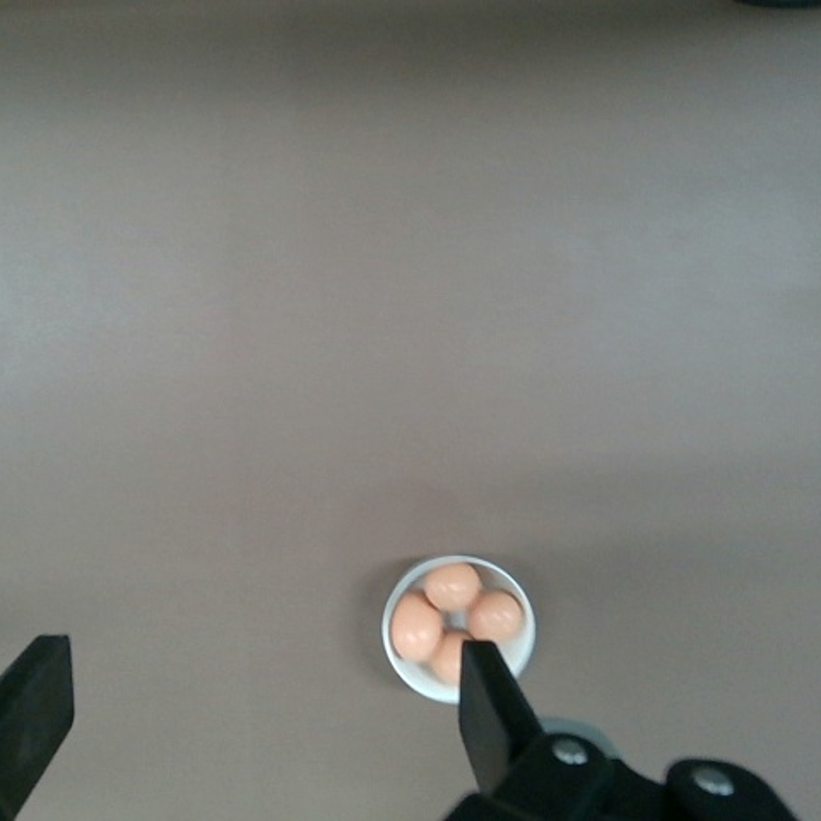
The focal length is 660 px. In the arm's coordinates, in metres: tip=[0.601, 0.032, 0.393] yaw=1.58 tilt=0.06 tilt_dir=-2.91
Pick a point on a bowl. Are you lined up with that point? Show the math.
Bowl: pixel (416, 674)
Spot straight below the gripper: (304, 457)
Gap right in the image ~ 0.088 m
Gap up in the image ~ -0.173 m
Image right, in the arm's axes = (cos(yaw), sin(yaw)) = (cos(1.58), sin(1.58)) = (-0.009, 1.000)
Image up, in the arm's axes = (-sin(yaw), cos(yaw)) = (-1.000, -0.009)
Move = gap right * image right + gap up * image up = 0.088 * (-0.009, 1.000) + (-0.173) * (-1.000, -0.009) = (0.172, 0.090) m
New position = tip + move = (0.601, 0.032) + (0.172, 0.090) = (0.773, 0.122) m
Length of the move = sqrt(0.172**2 + 0.090**2) = 0.194 m
Lined up (within 0.02 m)? 0.194 >= 0.02, so no
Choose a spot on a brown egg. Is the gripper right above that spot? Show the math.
Brown egg: pixel (416, 620)
Spot straight below the gripper: (304, 457)
Gap right in the image ~ 0.088 m
Gap up in the image ~ -0.126 m
Image right, in the arm's axes = (cos(yaw), sin(yaw)) = (cos(1.58), sin(1.58)) = (-0.009, 1.000)
Image up, in the arm's axes = (-sin(yaw), cos(yaw)) = (-1.000, -0.009)
Move = gap right * image right + gap up * image up = 0.088 * (-0.009, 1.000) + (-0.126) * (-1.000, -0.009) = (0.125, 0.089) m
New position = tip + move = (0.601, 0.032) + (0.125, 0.089) = (0.726, 0.121) m
Length of the move = sqrt(0.125**2 + 0.089**2) = 0.153 m
Lined up (within 0.02 m)? 0.153 >= 0.02, so no
